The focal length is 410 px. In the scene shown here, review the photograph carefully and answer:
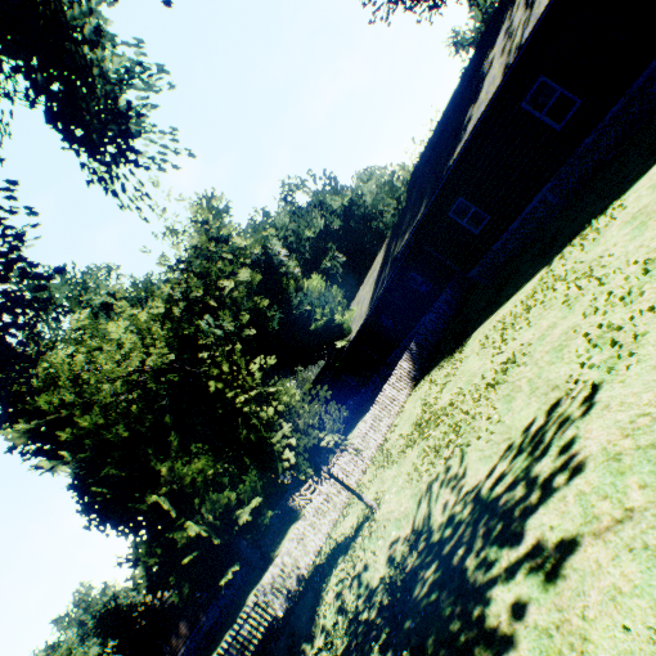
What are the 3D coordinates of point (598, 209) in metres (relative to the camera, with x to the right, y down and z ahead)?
(7.61, -3.29, 11.73)

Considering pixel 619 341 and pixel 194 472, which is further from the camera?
pixel 194 472

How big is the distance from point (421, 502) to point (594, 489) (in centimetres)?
553

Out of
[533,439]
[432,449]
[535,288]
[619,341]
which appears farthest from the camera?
[535,288]

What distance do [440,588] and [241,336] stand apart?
25.6m

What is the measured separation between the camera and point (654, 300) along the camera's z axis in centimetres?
602

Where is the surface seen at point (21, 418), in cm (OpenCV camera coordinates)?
(-2147, 645, 2876)

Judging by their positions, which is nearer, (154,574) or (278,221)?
(154,574)

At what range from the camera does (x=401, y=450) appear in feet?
45.0

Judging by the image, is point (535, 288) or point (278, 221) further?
point (278, 221)

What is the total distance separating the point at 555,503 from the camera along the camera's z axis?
4.98m

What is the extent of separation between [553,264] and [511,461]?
7.56 metres

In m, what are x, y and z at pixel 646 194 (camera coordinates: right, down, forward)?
(6.94, -2.86, 9.11)

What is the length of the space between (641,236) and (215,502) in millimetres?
24747

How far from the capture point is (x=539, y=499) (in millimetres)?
5324

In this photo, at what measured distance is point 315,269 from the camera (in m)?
43.9

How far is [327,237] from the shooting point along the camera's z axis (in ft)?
151

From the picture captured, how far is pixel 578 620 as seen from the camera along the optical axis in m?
3.55

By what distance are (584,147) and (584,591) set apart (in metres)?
15.4

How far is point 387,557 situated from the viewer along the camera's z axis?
30.5 feet

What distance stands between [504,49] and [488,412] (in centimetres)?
1245

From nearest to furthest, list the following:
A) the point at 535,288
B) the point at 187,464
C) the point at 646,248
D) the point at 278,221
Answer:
the point at 646,248, the point at 535,288, the point at 187,464, the point at 278,221

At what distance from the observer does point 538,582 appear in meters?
4.33
